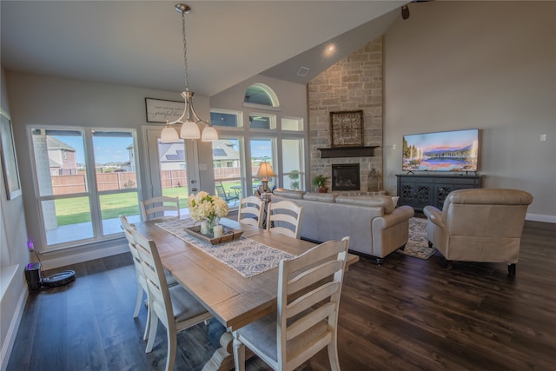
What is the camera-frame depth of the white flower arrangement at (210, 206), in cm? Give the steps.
Edge pixels: (188, 206), (228, 206)
True size parallel to the image plane ≈ 32.4 cm
Size in the image = 228 - 188 = 40 px
Focal length ≈ 260 px
Distance = focal length × true size / size in the image = 260 × 32.4 / 40 = 210.6 cm
